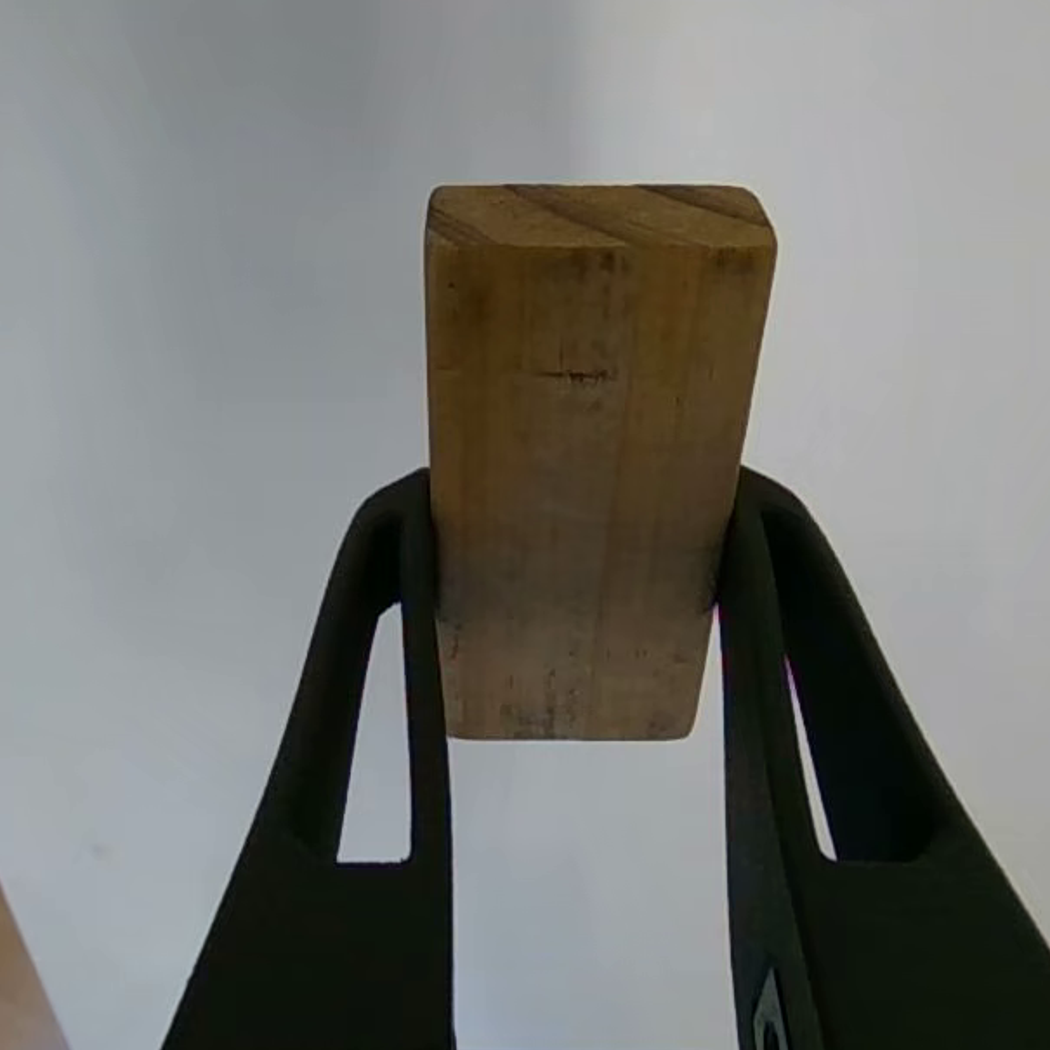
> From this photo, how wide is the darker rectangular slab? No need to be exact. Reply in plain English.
Something like 1 in.
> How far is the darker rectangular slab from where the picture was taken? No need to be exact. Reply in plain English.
I'd say 4 in.
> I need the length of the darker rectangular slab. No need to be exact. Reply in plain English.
Somewhere around 2 in.
